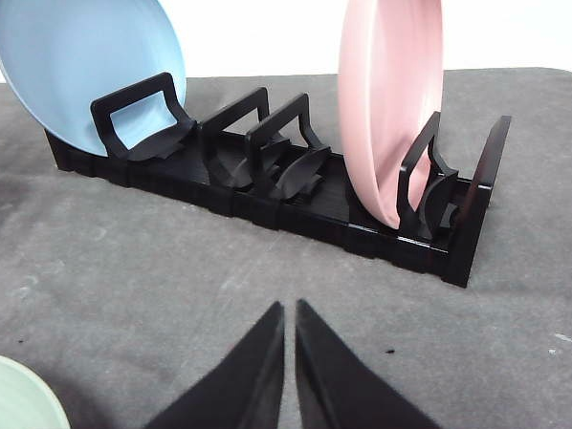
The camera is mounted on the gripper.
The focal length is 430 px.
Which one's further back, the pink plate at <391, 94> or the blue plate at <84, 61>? blue plate
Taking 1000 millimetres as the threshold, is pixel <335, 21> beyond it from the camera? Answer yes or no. No.
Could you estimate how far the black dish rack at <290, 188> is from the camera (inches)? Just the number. 14.4
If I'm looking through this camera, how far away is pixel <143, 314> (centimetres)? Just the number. 28.0
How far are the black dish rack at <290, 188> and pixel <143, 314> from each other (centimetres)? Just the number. 15.4
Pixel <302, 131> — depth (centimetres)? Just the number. 40.7
